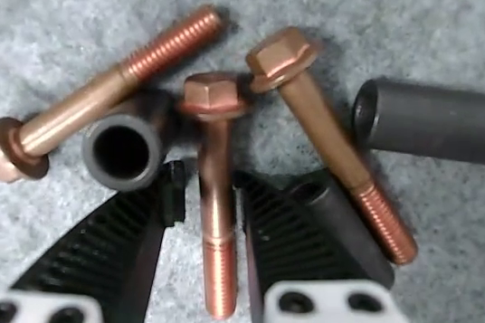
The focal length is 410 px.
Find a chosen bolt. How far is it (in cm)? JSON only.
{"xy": [216, 211], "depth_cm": 11.7}
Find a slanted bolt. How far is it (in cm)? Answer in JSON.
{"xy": [100, 97], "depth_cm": 11.3}
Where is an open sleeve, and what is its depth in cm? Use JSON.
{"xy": [120, 154], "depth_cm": 10.4}
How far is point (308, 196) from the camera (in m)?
0.117
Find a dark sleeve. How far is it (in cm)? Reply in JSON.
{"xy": [427, 119], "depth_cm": 10.4}
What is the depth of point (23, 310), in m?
0.071
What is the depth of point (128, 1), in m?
0.113
